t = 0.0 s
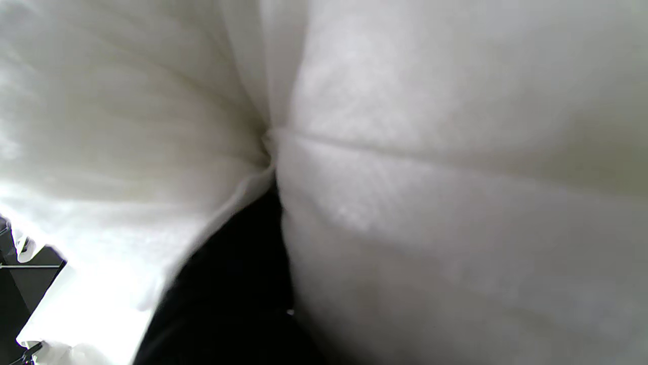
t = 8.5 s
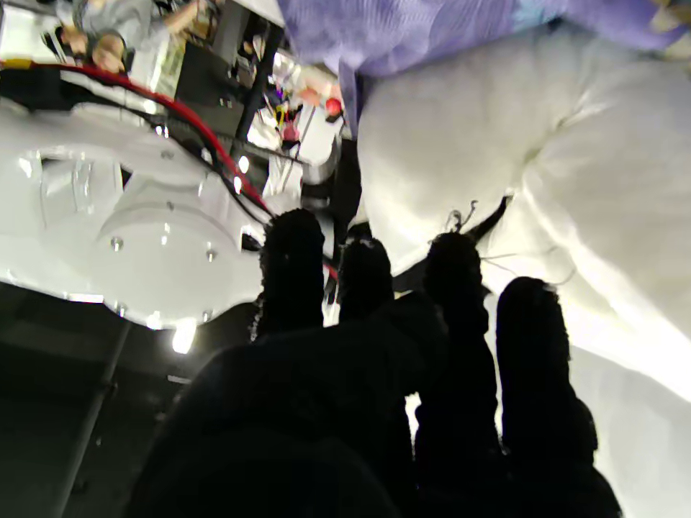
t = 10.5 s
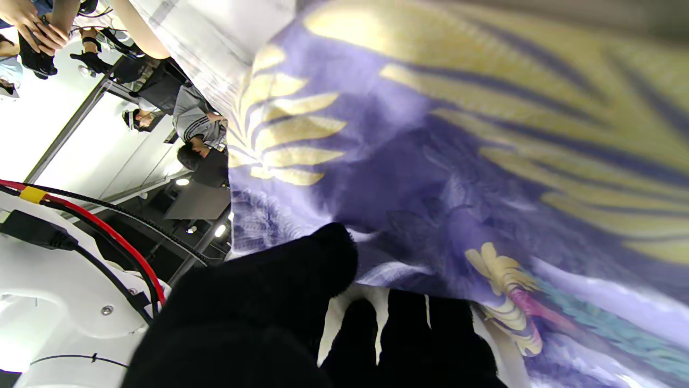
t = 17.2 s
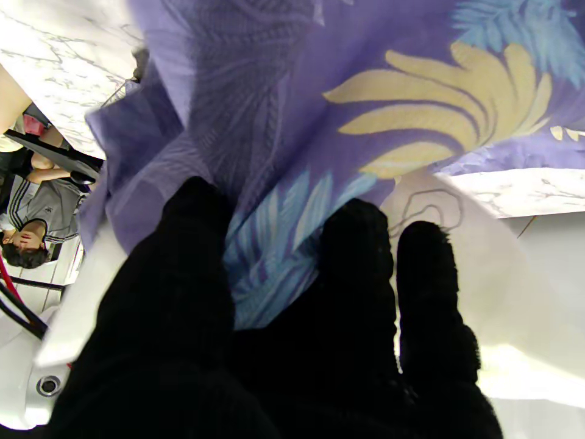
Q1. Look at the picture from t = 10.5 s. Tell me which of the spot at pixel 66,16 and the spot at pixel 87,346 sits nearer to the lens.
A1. The spot at pixel 87,346.

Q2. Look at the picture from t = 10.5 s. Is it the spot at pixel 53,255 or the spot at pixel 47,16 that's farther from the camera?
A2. The spot at pixel 47,16.

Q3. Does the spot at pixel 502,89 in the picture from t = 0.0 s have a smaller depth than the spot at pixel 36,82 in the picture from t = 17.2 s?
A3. Yes.

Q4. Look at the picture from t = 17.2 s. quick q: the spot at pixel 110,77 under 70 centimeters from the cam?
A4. Yes.

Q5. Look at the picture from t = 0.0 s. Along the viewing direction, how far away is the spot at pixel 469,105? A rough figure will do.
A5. 7 centimeters.

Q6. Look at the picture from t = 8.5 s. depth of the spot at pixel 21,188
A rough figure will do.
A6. 20 centimeters.

